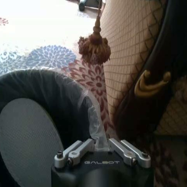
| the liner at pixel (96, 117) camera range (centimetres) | 17.3 |
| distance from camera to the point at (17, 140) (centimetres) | 22.6 |
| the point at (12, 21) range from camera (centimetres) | 126.9 |
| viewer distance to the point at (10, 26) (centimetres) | 120.4 |
